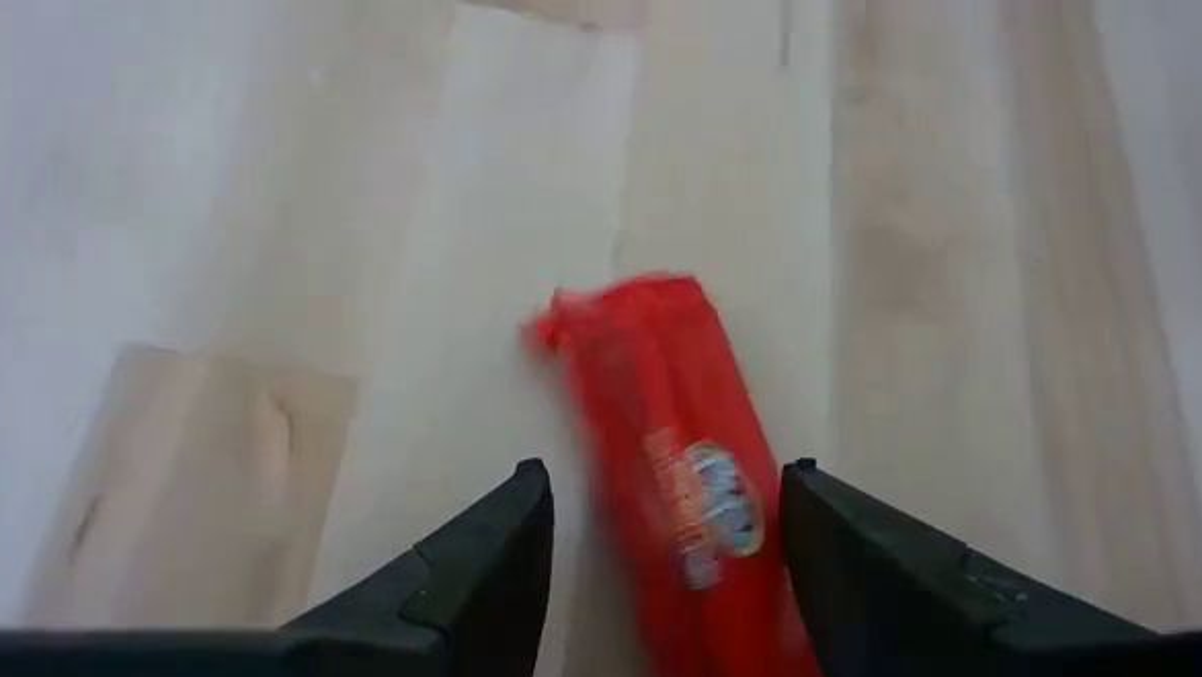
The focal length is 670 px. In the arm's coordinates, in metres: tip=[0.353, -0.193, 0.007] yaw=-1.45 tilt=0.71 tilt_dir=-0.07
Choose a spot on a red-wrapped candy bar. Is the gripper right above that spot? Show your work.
Red-wrapped candy bar: pixel (690, 511)
Spot straight below the gripper: (670, 491)
Error right in the image ~ 0.002 m
Error up in the image ~ -0.004 m
Image right, in the arm's axes = (cos(yaw), sin(yaw)) = (cos(-1.45), sin(-1.45)) = (0.121, -0.993)
Image up, in the arm's axes = (-sin(yaw), cos(yaw)) = (0.993, 0.121)
Move = error right * image right + error up * image up = 0.002 * (0.121, -0.993) + (-0.004) * (0.993, 0.121) = (-0.004, -0.002) m
Target = tip + move = (0.353, -0.193) + (-0.004, -0.002) = (0.349, -0.195) m
Length of the move = sqrt((-0.004)**2 + (-0.002)**2) = 0.004 m
Lined up (within 0.02 m)? 0.004 < 0.02, so yes
